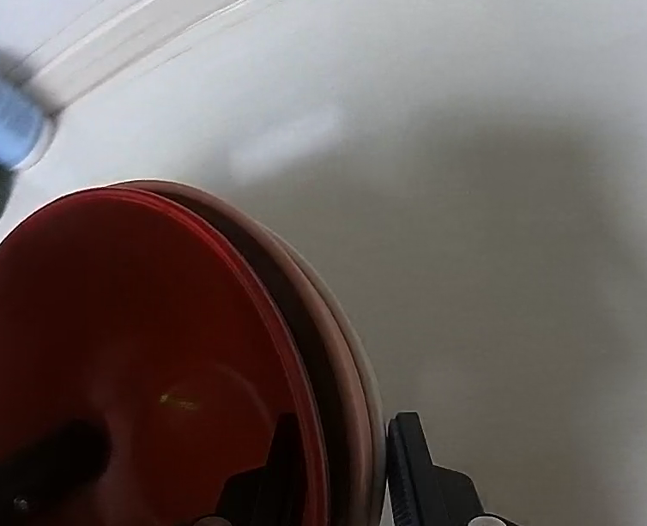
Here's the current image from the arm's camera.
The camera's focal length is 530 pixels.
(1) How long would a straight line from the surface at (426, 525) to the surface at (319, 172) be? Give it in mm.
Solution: ~239mm
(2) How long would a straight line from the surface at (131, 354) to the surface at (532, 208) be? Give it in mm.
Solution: ~192mm
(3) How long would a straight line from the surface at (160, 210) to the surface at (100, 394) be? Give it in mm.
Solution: ~81mm
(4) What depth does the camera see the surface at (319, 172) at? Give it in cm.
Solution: ~29.7cm
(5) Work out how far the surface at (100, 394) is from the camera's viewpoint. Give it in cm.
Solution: ~15.4cm
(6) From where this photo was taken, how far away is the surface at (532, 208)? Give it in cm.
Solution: ~24.3cm
